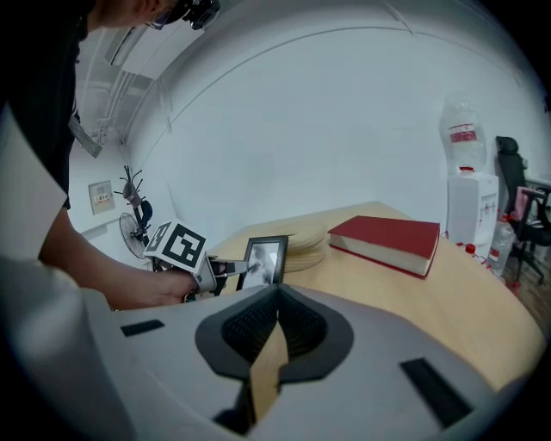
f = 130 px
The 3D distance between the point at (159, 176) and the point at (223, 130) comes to 124.2 centimeters.
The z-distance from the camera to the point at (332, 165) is 77.2 centimeters.
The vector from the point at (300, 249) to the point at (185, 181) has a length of 148.3 centimeters.
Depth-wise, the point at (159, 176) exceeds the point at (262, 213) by 32.9 centimeters.
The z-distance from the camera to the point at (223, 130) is 92.1 centimeters.
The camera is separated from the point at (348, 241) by 33.2 centimeters.
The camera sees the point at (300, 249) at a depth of 30.5 centimeters.
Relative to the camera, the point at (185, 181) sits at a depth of 121.8 centimeters.
